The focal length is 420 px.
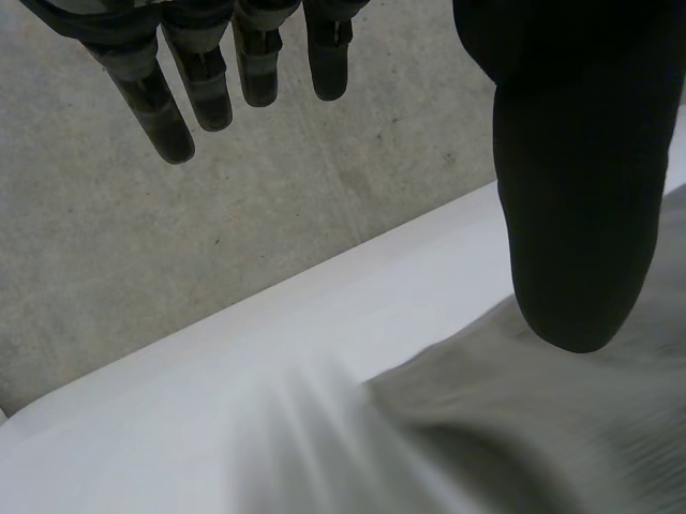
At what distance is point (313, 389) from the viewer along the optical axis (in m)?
0.321

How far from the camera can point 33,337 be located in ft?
1.921

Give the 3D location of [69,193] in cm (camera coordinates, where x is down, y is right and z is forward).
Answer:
(-9.3, -37.9, 57.5)

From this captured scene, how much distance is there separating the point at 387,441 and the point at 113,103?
0.579 m

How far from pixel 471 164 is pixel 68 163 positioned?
639 mm

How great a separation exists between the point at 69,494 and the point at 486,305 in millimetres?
356

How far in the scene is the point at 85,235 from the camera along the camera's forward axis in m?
0.588

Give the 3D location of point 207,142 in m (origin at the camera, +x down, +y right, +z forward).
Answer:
(-0.174, -0.202, 0.621)

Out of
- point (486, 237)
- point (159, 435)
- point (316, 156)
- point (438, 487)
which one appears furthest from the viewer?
point (316, 156)

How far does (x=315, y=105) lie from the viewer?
0.663 metres

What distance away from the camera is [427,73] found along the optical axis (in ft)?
2.339

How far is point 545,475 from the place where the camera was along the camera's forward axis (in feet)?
0.592

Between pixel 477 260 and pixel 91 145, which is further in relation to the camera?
pixel 91 145

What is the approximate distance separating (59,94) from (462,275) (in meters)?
0.566

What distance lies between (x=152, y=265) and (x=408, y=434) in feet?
1.667

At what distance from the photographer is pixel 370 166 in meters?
0.705

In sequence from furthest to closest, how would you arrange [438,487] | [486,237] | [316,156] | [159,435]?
[316,156] > [486,237] > [159,435] > [438,487]

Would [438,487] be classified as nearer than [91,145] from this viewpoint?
Yes

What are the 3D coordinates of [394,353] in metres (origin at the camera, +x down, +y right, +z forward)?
(0.072, 0.039, 0.323)

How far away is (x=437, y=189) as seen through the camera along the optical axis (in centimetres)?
74.9

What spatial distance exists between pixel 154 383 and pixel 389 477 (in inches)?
13.61

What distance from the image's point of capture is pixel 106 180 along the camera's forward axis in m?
0.586

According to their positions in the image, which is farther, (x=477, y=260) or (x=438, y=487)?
(x=477, y=260)
